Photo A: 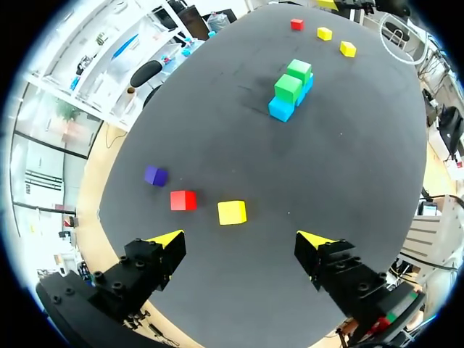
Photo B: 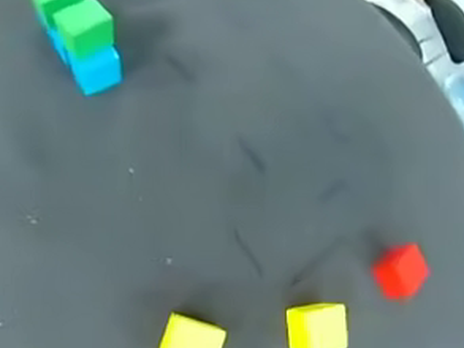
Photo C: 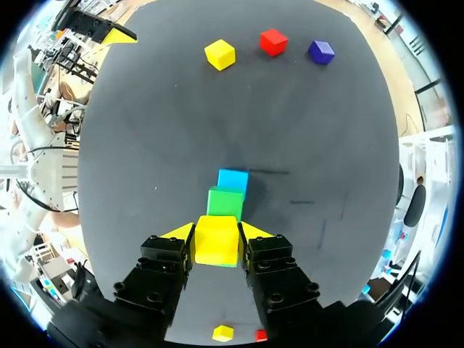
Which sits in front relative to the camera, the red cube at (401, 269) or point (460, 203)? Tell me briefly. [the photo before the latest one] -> the red cube at (401, 269)
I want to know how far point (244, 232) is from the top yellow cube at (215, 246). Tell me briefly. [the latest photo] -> About 2.2 centimetres.
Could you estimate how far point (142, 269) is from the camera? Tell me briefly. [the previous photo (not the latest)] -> Its depth is about 20.0 centimetres.
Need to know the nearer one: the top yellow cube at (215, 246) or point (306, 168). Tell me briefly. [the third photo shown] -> The top yellow cube at (215, 246) is closer.
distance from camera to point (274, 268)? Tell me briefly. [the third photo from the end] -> About 19.2 centimetres from the camera.
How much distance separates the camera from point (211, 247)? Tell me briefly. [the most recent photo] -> Its depth is about 9.3 centimetres.
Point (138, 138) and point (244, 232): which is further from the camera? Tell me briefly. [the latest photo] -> Point (138, 138) is further.
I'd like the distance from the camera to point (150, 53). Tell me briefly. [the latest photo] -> It's 20.0 centimetres away.
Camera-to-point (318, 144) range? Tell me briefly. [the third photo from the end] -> I'd estimate 20.5 centimetres.
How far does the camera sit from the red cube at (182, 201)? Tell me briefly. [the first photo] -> Depth: 21.6 centimetres.
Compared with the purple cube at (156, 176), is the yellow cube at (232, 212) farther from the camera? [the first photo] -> no
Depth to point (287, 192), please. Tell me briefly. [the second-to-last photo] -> Approximately 24.6 centimetres.
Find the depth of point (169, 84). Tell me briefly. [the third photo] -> Its depth is about 19.5 centimetres.
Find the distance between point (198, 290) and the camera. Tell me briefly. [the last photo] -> Close to 18.9 centimetres.
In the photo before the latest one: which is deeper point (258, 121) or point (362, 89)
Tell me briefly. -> point (362, 89)
